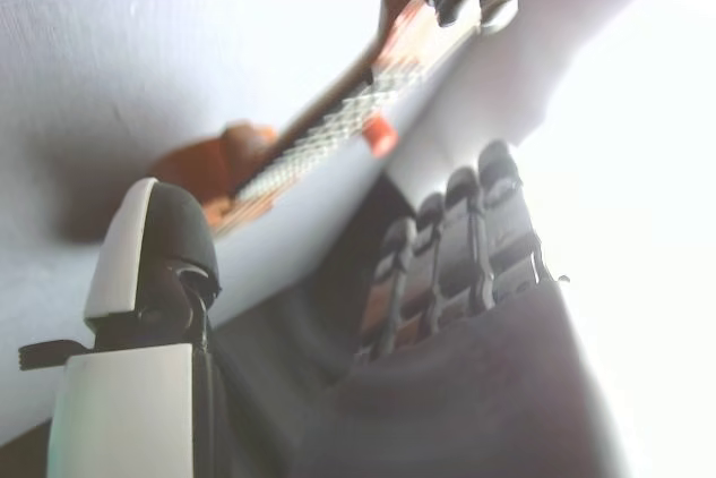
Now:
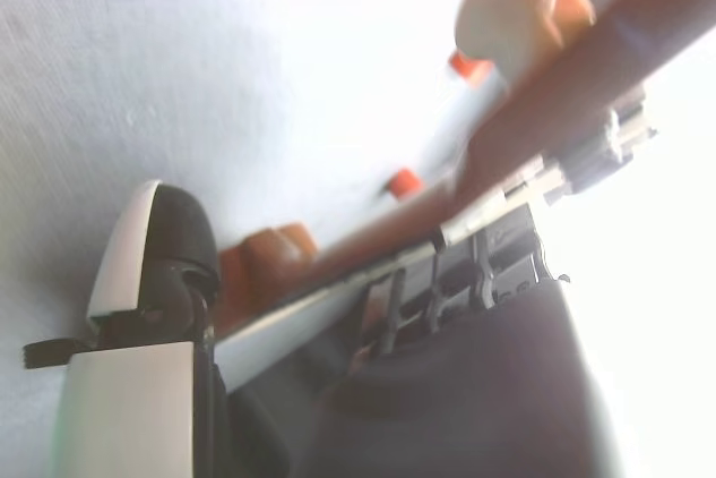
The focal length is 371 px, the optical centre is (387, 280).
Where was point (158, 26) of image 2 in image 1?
out of view
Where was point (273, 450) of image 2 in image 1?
[242, 395]
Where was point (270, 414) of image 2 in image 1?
[240, 361]
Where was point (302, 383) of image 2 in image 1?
[273, 333]
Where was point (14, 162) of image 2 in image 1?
[32, 32]
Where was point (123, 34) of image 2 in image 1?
out of view
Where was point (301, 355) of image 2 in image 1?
[272, 306]
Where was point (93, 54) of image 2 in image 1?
out of view
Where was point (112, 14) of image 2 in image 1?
out of view
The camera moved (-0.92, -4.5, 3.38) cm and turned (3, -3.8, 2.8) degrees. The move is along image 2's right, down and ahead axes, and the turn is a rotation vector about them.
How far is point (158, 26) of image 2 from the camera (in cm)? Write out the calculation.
Same point in image 1: out of view, so can't triangulate
Estimated depth ≈ 12.4 cm
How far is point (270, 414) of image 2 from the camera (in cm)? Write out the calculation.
Same point in image 1: (240, 361)
Lens distortion: small
Without the rotation = (240, 361) rotated by (-3, 3.8, -2.8) degrees = (271, 386)
Parallax in y = 386 - 414 = -28 px
Pixels from centre = 386 - 280 = 106 px
Depth = (focal length * move down - pixels from centre * move ahead) / parallax = (371 * (-4.5) - 106 * 3.38) / (-28) = (-1669.5 - 358.28) / (-28) = -2027.78 / (-28) = 72.4 cm
